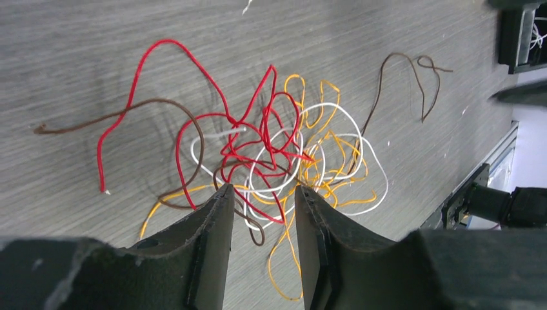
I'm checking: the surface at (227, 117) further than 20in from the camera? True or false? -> False.
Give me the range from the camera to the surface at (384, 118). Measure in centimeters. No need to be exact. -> 33cm.
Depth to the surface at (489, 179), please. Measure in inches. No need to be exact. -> 25in.
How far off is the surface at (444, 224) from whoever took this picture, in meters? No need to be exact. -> 0.52m.
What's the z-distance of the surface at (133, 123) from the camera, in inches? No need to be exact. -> 7in.
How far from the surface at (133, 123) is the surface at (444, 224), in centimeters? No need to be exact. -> 56cm.
